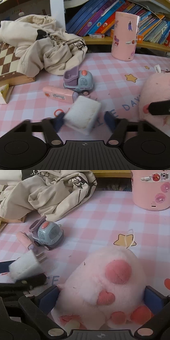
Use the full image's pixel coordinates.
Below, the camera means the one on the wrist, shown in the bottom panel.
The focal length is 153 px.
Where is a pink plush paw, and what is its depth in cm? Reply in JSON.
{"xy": [105, 279], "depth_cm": 10.9}
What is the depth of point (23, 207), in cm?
30.5
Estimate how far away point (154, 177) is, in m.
0.219
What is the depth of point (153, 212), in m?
0.271
